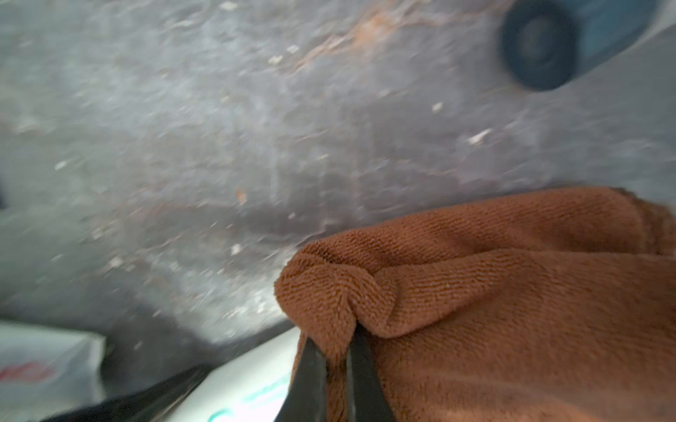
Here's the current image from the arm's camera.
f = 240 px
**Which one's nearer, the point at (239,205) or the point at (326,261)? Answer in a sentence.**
Depth-wise, of the point at (239,205) and the point at (326,261), the nearer is the point at (326,261).

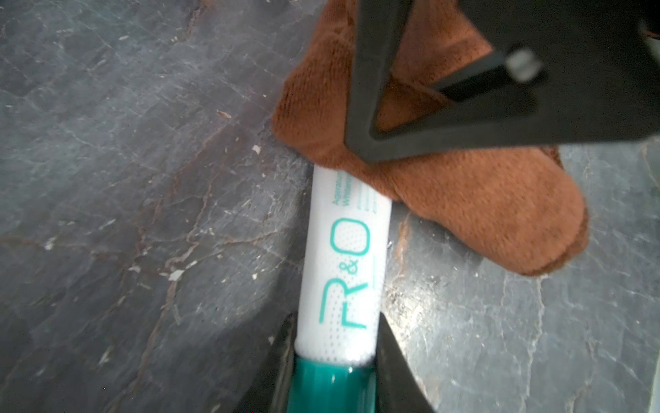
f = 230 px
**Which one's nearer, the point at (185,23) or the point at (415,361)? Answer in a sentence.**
Depth-wise, of the point at (185,23) and the point at (415,361), the nearer is the point at (415,361).

